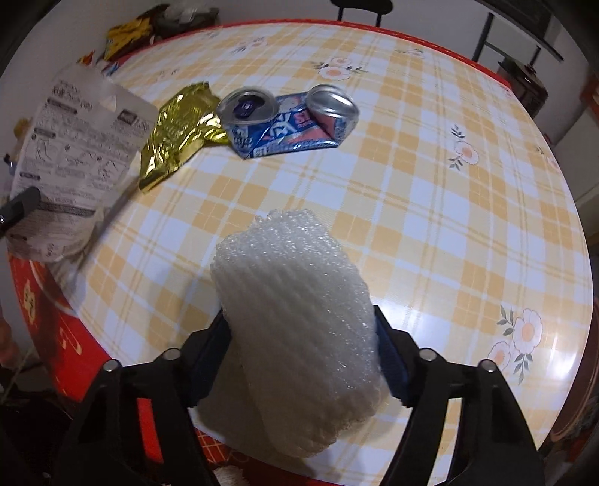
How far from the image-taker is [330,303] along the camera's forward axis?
9.5 cm

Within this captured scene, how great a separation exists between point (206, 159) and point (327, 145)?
0.359 ft

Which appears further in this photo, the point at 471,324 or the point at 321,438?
the point at 471,324

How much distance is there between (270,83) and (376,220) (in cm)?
20.5

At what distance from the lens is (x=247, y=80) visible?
0.738 ft

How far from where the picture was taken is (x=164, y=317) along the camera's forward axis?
15.0cm

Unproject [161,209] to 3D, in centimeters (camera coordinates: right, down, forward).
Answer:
(-12.3, -3.5, 17.9)

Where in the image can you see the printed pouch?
(79, 150)

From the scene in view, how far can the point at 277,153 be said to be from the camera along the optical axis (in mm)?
182

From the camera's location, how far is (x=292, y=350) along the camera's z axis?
0.294 feet

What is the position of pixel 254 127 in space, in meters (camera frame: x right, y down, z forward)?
(-0.036, -0.099, 0.167)

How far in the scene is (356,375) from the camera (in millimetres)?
84

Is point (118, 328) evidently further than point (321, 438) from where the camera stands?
Yes

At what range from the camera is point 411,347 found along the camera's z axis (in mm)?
79

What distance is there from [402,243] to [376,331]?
0.255 feet

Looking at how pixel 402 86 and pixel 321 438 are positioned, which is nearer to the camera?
pixel 321 438

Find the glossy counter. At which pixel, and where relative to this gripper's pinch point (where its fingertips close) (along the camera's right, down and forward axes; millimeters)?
(431, 292), offset (90, -6, 9)

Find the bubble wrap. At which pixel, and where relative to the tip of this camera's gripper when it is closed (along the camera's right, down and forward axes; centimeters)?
[296,329], offset (-0.2, -0.3, -3.8)

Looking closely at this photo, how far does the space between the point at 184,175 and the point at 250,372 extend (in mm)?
176

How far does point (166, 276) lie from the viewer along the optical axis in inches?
6.29
